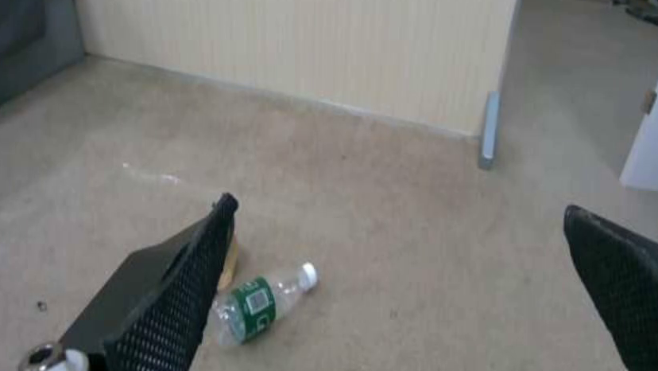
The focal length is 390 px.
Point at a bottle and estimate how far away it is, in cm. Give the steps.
Location: (242, 313)
Endpoints: (217, 327), (317, 275)
Size in pixels = √((317 − 217)² + (327 − 275)²) = 113 px
Actual size ≈ 17.1 cm
Depth = focal length × actual size / size in pixels = 390 × 17.1 / 113 = 59.0 cm
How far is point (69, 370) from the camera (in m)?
0.065
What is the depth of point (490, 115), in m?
1.053
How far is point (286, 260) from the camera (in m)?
0.712
